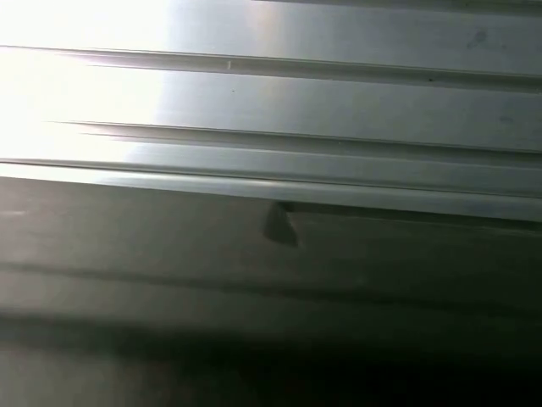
Prompt: Is the surface at (406, 28) in excess of 3 inches from the lens? Reply YES or NO.
Response: YES

Prompt: What distance separates the surface at (273, 63) from the camera? Tell me briefly.
Response: Roughly 7.4 inches from the viewpoint.

Prompt: Tell me if the surface at (184, 108) is nearer to the camera than 6 inches. Reply YES or NO.
Response: NO

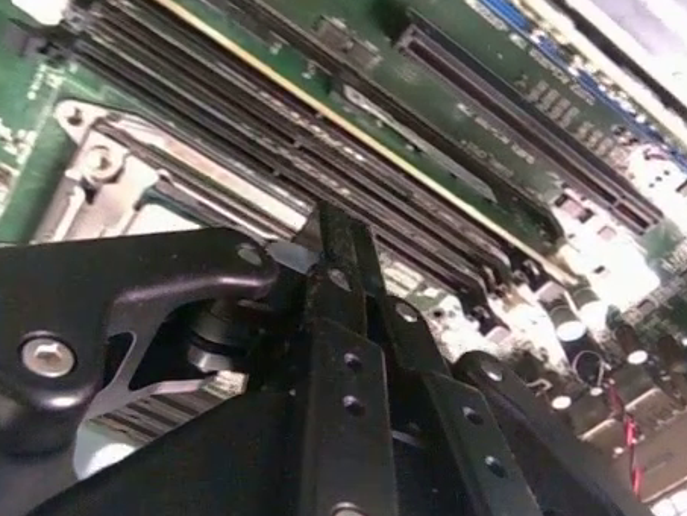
Prompt: Is the surface at (426, 135) in excess of 8 inches from the lens? Reply YES or NO.
Response: NO

Prompt: What distance separates the surface at (614, 114) from the camera? Tell me briefly.
Response: Roughly 6.5 inches from the viewpoint.

Prompt: Tell me if the surface at (62, 413) is nearer to the camera than 1.6 inches. Reply YES or NO.
Response: NO

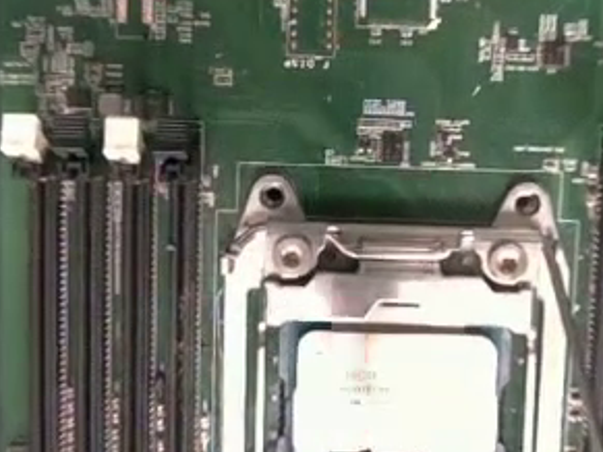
Prompt: Is the surface at (264, 121) in excess of 10 inches from the lens? Reply YES or NO.
Response: NO

Prompt: What distance separates the surface at (251, 231) from the camera? Tell me briefly.
Response: Roughly 7.1 inches from the viewpoint.

Prompt: Tell me if the surface at (481, 355) is nearer to the camera than 3 inches. Reply YES or NO.
Response: NO

